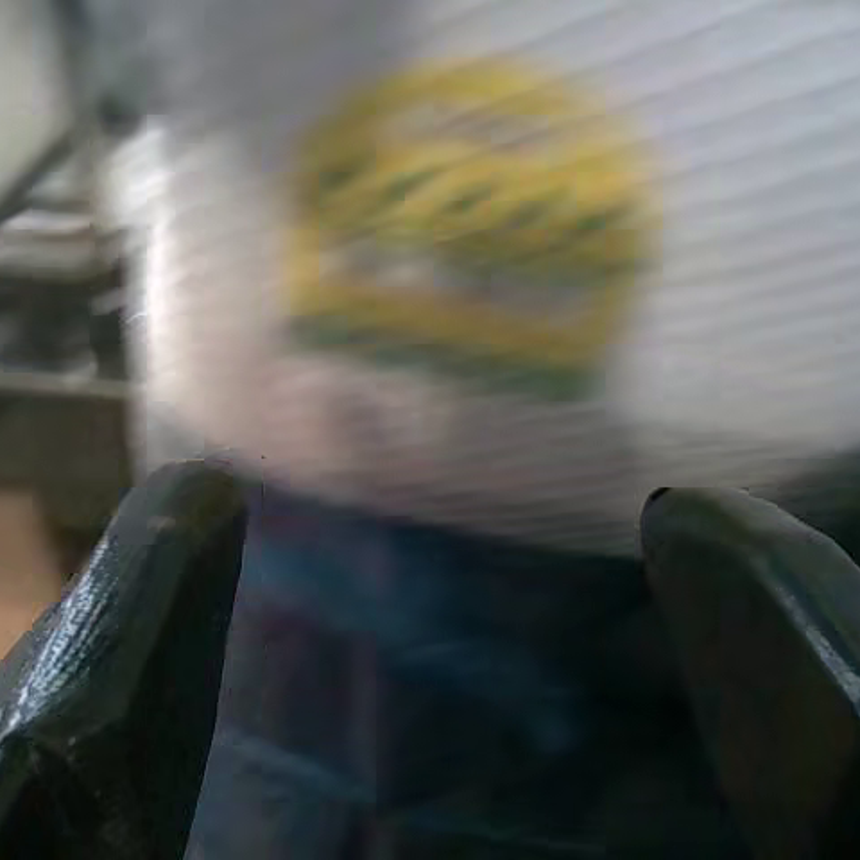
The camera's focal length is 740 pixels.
<question>Give your best guess for how wide the blurred yellow sticker located at (475, 223) is. Answer in centimetres. Leave out the unit.</question>
<answer>8.2</answer>
